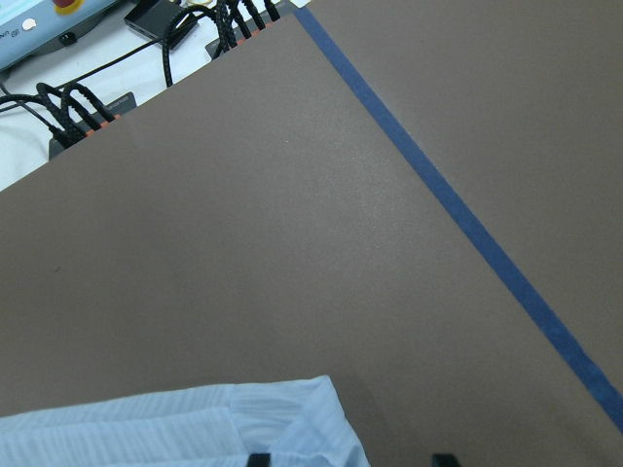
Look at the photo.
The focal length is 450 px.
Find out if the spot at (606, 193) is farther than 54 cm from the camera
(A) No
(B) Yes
(A)
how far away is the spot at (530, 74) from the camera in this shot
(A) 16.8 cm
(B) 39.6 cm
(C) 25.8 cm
(C)
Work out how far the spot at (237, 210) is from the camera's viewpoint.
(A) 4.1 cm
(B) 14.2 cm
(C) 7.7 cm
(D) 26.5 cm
(D)
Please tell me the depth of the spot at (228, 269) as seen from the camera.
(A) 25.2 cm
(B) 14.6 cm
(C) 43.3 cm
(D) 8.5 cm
(A)
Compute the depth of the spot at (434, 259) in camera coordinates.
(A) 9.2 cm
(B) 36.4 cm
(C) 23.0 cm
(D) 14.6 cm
(C)
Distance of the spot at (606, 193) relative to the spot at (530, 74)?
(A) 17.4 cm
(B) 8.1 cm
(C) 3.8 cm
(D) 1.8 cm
(B)
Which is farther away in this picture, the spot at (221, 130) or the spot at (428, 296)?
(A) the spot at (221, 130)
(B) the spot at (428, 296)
(A)
